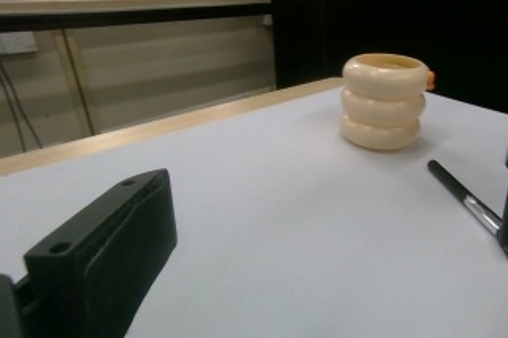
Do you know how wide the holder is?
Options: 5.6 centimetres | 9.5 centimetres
9.5 centimetres

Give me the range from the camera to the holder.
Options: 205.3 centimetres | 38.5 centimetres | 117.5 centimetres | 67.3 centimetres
38.5 centimetres

